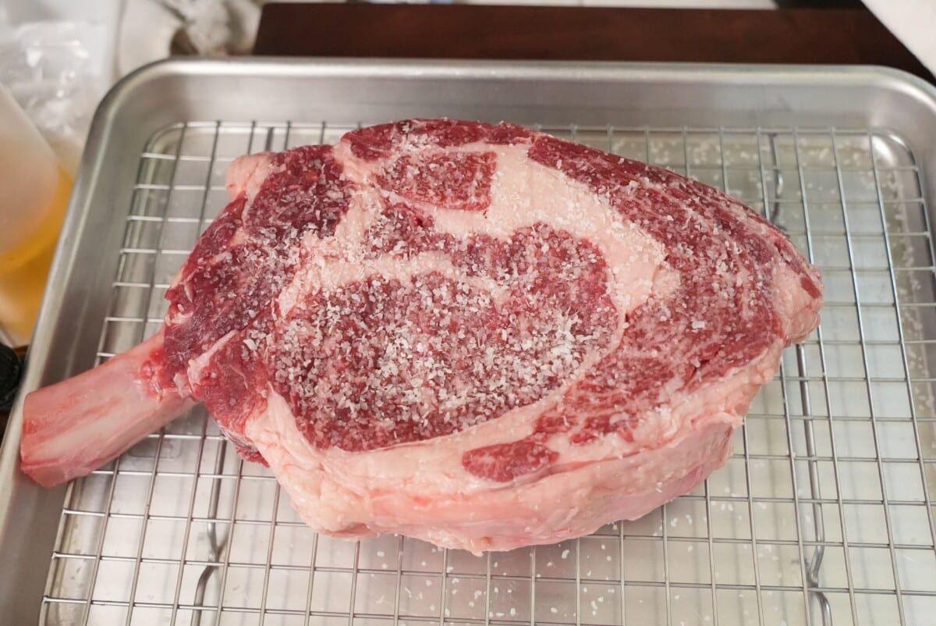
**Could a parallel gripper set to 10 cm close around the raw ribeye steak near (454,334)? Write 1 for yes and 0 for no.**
0

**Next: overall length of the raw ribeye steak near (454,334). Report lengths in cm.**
26.0

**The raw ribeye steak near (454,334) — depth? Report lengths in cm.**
39.5

